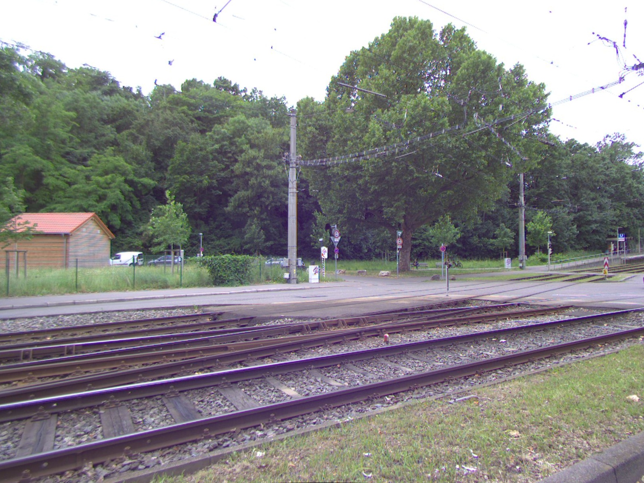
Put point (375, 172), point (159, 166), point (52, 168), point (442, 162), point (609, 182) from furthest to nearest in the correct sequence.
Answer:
point (609, 182), point (159, 166), point (52, 168), point (375, 172), point (442, 162)

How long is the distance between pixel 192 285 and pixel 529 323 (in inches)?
671

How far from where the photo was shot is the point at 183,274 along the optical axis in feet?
76.8

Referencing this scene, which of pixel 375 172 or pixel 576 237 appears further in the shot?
pixel 576 237

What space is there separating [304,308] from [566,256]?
181 feet

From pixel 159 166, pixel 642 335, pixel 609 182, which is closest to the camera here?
pixel 642 335

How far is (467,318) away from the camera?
410 inches

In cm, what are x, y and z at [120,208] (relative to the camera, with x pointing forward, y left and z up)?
(5053, 2563, 399)

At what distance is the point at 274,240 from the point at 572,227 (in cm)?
5061

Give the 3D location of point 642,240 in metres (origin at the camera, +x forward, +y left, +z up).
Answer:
(75.57, -61.13, 0.15)

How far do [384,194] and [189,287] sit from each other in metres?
17.6

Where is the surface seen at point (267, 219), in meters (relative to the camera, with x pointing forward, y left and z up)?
(50.89, 6.99, 2.74)

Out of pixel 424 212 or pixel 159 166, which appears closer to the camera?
pixel 424 212

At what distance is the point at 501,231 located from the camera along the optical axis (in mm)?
53171

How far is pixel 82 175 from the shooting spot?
174ft

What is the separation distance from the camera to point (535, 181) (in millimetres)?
63070

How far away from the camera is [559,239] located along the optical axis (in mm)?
57057

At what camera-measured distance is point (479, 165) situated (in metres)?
30.6

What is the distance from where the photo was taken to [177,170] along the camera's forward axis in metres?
51.9

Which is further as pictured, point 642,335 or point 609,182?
point 609,182

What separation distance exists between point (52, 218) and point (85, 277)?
52.3 ft

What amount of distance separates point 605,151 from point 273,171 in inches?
2548

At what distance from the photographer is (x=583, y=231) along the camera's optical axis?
63.1 meters
